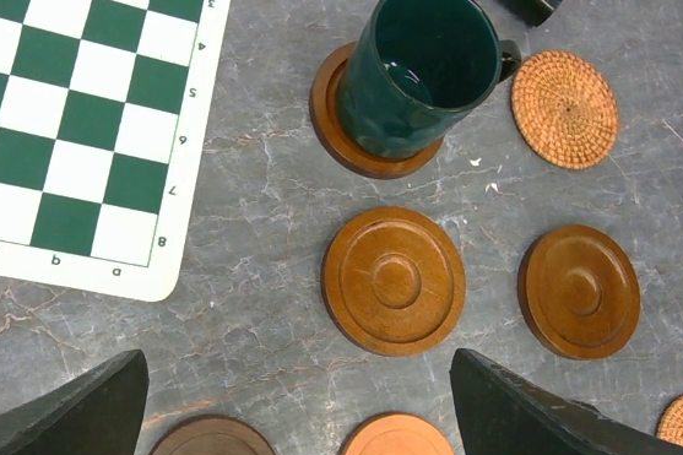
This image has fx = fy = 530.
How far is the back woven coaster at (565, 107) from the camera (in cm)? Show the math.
True size ≈ 10.6 cm
Edge pixels: (530, 58), (599, 161)
Apparent size = √((599 − 530)² + (161 − 58)²) = 124 px
Depth = focal length × true size ÷ apparent size = 530 × 10.6 ÷ 124 = 45.3 cm
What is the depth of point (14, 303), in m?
0.326
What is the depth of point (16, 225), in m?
0.333
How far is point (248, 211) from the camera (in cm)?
37.3
